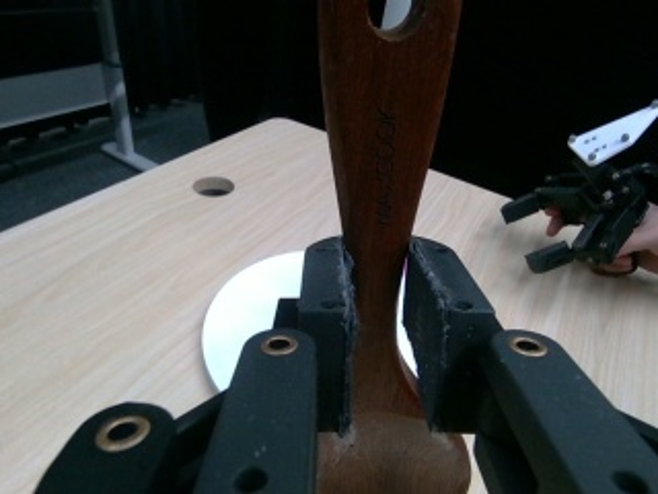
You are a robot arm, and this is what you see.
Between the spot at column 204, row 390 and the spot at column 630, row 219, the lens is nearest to the spot at column 204, row 390.
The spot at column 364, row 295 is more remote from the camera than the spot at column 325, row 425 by 1 inch.
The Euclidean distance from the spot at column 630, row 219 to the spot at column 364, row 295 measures 16 inches.
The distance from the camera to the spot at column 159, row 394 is 12 inches.
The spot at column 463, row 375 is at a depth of 3 inches.
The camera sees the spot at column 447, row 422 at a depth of 3 inches.
